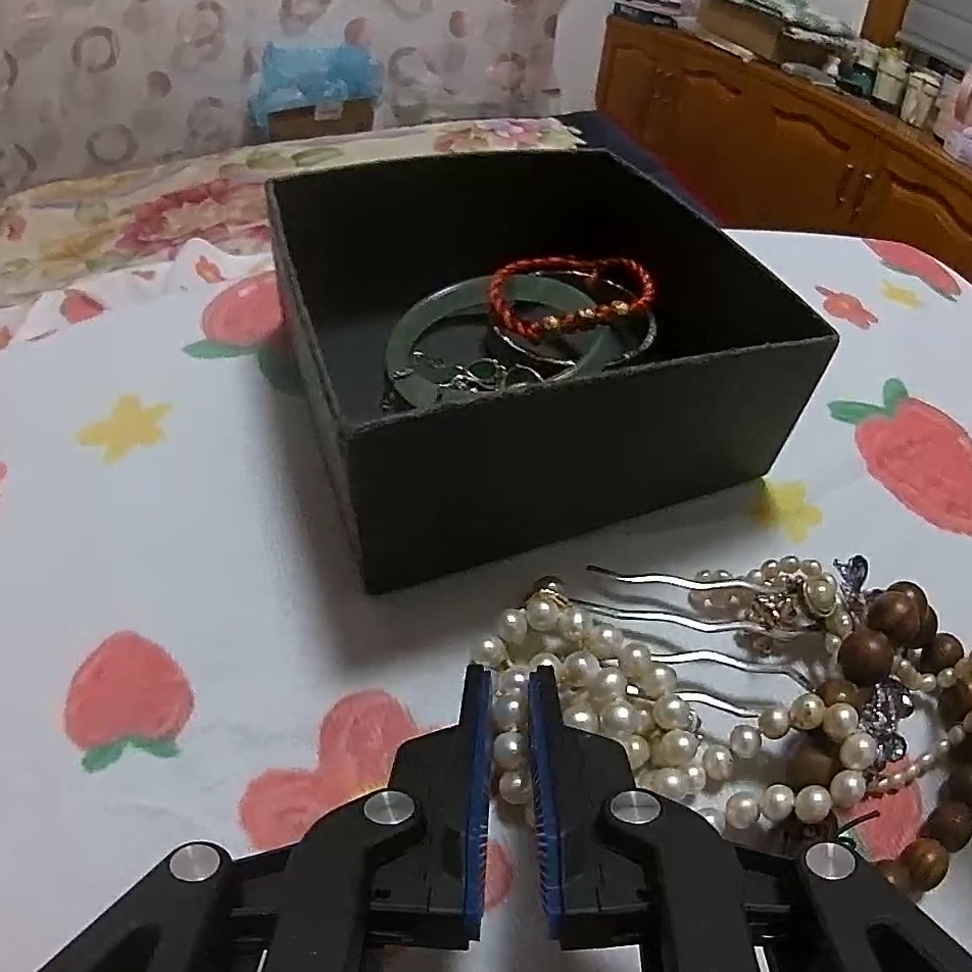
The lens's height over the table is thirteen centimetres.
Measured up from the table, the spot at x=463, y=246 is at two centimetres.
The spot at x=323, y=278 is two centimetres above the table.
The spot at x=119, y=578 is zero centimetres above the table.
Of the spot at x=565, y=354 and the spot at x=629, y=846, the spot at x=629, y=846 is higher.
